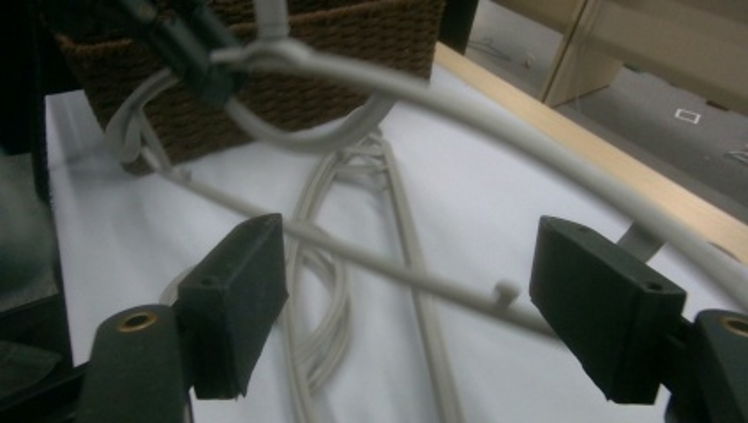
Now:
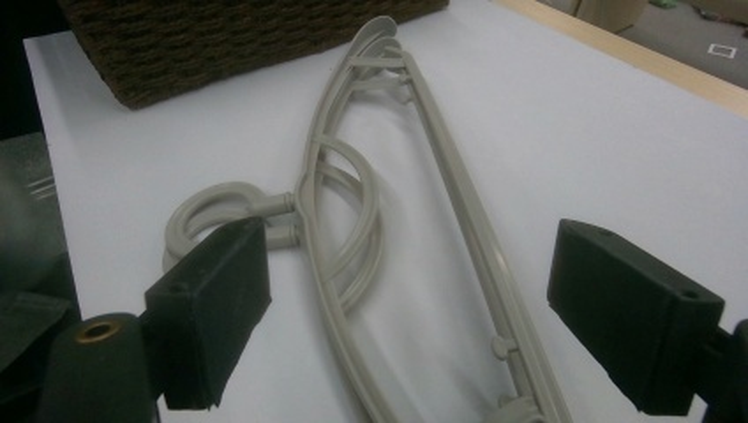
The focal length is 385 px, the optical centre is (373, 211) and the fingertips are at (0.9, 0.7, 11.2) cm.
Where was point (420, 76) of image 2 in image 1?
[395, 167]
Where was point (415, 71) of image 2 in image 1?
[392, 161]
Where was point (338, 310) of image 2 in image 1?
[305, 391]
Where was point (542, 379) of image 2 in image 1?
out of view
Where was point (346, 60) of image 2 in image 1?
[333, 141]
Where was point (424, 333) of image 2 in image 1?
[378, 415]
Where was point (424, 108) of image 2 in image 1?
[394, 197]
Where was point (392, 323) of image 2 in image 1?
[353, 403]
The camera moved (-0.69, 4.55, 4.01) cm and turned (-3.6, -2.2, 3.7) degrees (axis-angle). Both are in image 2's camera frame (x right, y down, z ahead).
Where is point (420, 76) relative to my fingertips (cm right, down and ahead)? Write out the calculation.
Match in image 1: (395, 167)
Lens distortion: small
With the camera's turn undone = (395, 167) rotated by (3.6, 2.2, -3.7) degrees = (406, 140)
Disparity in y = 140 - 76 = 64 px
Pixels from centre = 140 - 211 = -71 px
Depth = (focal length * move down - pixels from centre * move ahead) / disparity = (385 * 4.55 - (-71) * 4.01) / 64 = (1751.75 - (-284.71)) / 64 = 2036.46 / 64 = 31.8 cm
Right of the camera = (x - centre x) * depth / focal length = (420 - 373) * 31.8 / 385 = 3.9 cm
Down from the camera = (y - centre y) * depth / focal length = (76 - 211) * 31.8 / 385 = -11.2 cm
From the fingertips = (right, down, depth) - fingertips = (3.9, -11.2, 31.8) - (0.9, 0.7, 11.2) = (3.0, -11.9, 20.6) cm
Between the fingers? no
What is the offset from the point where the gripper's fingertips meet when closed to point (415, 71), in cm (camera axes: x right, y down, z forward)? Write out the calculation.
Match in image 1: (392, 161)
Lens distortion: small
With the camera's turn undone = (392, 161) rotated by (3.6, 2.2, -3.7) degrees = (403, 134)
Disparity in y = 134 - 71 = 63 px
Pixels from centre = 134 - 211 = -77 px
Depth = (focal length * move down - pixels from centre * move ahead) / disparity = (385 * 4.55 - (-77) * 4.01) / 63 = (1751.75 - (-308.77)) / 63 = 2060.52 / 63 = 32.7 cm
Right of the camera = (x - centre x) * depth / focal length = (415 - 373) * 32.7 / 385 = 3.6 cm
Down from the camera = (y - centre y) * depth / focal length = (71 - 211) * 32.7 / 385 = -11.9 cm
From the fingertips = (right, down, depth) - fingertips = (3.6, -11.9, 32.7) - (0.9, 0.7, 11.2) = (2.7, -12.6, 21.5) cm
Between the fingers? no
